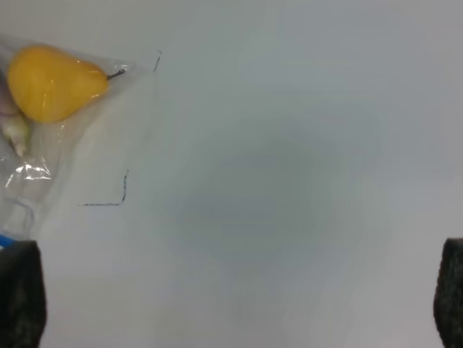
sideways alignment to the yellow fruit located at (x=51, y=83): left: 6.2 in
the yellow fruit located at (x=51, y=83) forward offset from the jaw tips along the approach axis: 15.7 in
